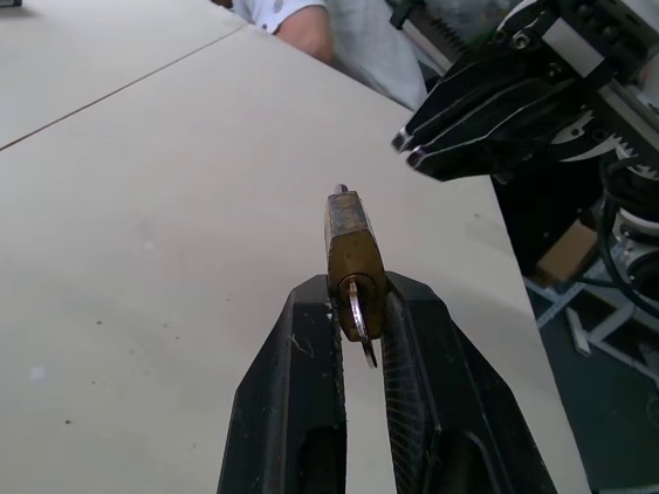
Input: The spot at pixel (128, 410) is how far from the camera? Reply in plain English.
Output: I'd say 17.8 centimeters.
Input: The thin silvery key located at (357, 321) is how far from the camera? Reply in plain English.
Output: I'd say 8.8 centimeters.
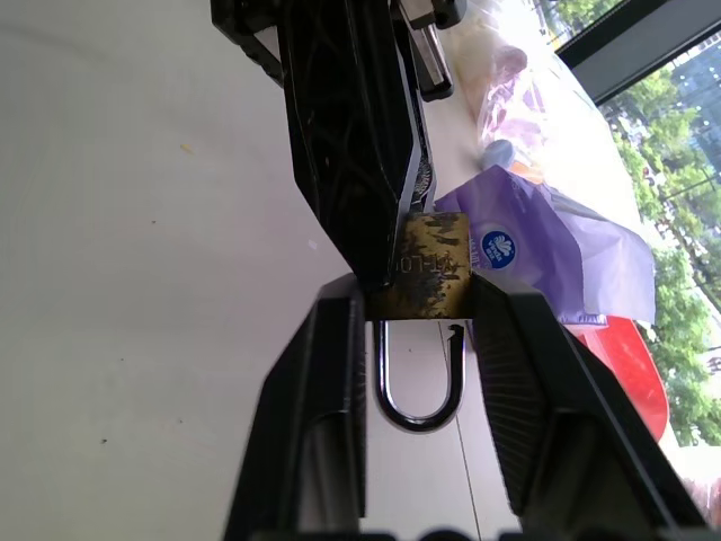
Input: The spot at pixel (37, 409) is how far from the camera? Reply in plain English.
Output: I'd say 14.4 centimeters.
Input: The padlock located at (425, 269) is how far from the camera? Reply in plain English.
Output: I'd say 9.6 centimeters.
